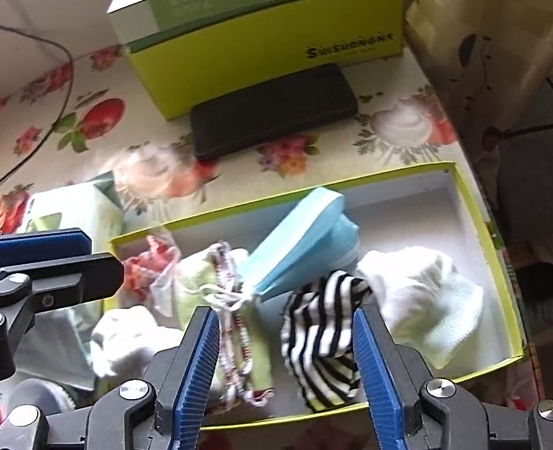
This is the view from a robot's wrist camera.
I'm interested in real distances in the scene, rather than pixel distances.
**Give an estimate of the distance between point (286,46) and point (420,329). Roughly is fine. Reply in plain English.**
About 283 mm, straight-line.

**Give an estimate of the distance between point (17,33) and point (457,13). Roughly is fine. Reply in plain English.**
About 589 mm, straight-line.

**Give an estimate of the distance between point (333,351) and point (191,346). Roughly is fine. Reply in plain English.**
About 135 mm, straight-line.

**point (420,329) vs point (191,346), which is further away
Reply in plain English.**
Point (420,329) is further away.

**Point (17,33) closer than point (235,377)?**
no

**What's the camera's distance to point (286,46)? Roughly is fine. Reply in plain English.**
Depth: 345 mm.

